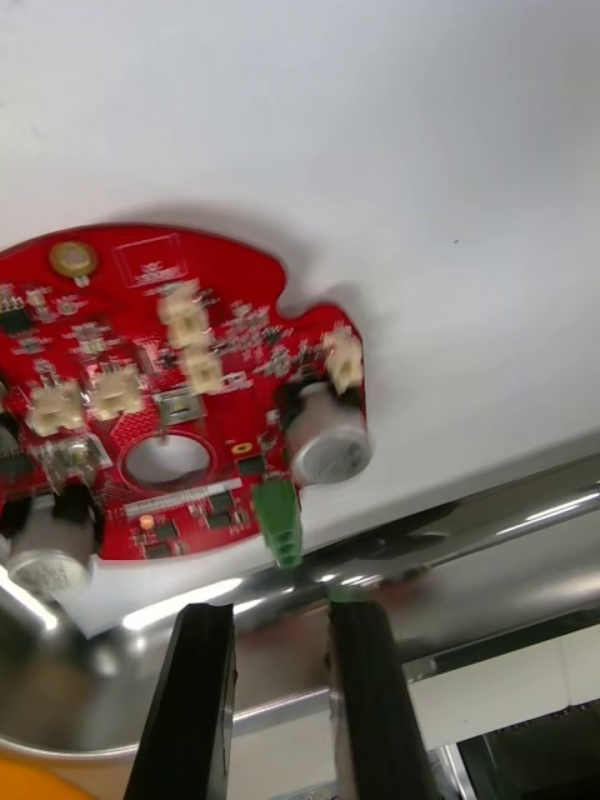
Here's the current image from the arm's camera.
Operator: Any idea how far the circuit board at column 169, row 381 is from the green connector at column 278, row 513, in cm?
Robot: 4.1cm
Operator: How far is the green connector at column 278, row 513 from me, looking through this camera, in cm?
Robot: 11.3cm
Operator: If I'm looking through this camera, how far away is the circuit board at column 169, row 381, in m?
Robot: 0.093m
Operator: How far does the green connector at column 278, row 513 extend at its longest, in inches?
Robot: 0.9in
